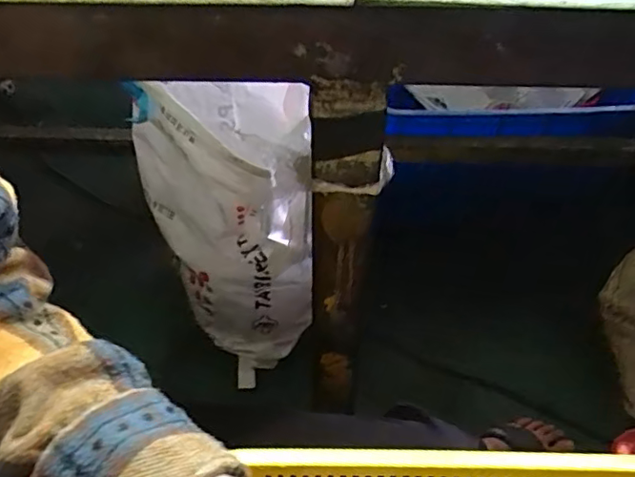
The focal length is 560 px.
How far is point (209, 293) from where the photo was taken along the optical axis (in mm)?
1048

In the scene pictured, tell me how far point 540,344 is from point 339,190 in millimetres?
945

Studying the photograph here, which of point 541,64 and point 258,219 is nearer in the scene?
point 541,64

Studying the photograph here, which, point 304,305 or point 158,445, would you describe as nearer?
point 158,445

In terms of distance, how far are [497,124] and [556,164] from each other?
144 mm

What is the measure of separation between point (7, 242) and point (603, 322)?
1.14 m

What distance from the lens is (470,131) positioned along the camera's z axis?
116.5 centimetres

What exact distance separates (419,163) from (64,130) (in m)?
0.72

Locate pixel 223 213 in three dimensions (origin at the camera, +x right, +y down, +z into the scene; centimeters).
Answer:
(-13.5, -3.6, 81.1)

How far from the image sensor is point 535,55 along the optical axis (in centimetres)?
33.8

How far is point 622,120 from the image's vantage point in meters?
1.15

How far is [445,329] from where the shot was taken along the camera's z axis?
49.56 inches

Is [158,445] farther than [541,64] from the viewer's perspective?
No

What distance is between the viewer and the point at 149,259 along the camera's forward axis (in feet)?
4.93

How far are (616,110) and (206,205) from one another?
33.30 inches

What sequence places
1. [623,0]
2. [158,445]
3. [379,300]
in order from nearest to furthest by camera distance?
[158,445]
[623,0]
[379,300]

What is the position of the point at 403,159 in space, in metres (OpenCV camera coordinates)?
(0.175, -0.159, 1.141)

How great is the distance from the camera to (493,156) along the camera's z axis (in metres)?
1.16

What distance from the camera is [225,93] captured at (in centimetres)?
106.8

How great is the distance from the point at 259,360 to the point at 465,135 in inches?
24.38

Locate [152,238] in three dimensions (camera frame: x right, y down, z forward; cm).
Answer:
(-43.5, -0.1, 148.3)

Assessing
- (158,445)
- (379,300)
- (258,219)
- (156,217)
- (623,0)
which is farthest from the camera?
(379,300)

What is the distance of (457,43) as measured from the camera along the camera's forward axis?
13.04 inches
